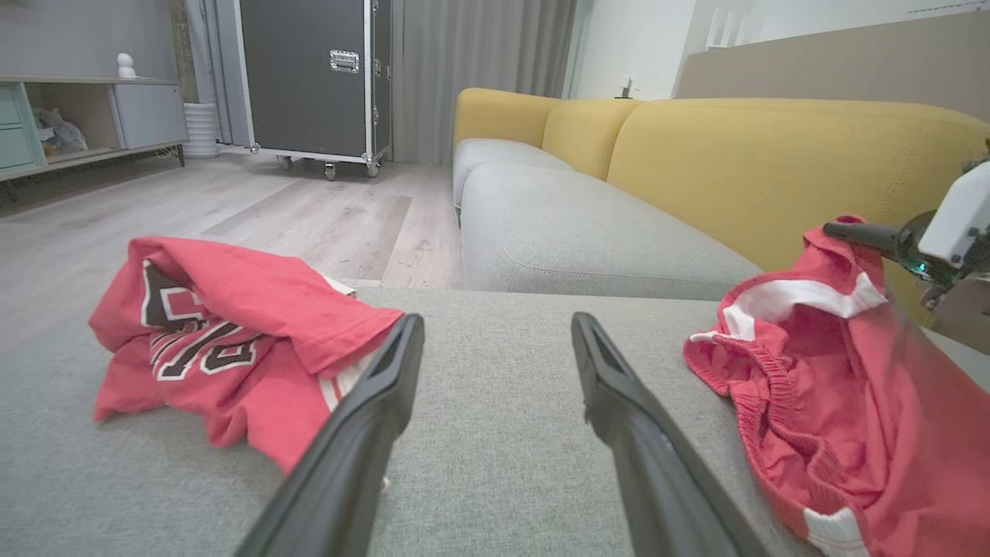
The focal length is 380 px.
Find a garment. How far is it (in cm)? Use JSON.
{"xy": [242, 345], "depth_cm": 21.1}
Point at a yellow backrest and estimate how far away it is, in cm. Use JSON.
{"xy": [585, 121], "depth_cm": 182.1}
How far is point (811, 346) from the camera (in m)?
0.29
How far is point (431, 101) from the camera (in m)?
3.16
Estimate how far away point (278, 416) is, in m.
0.17
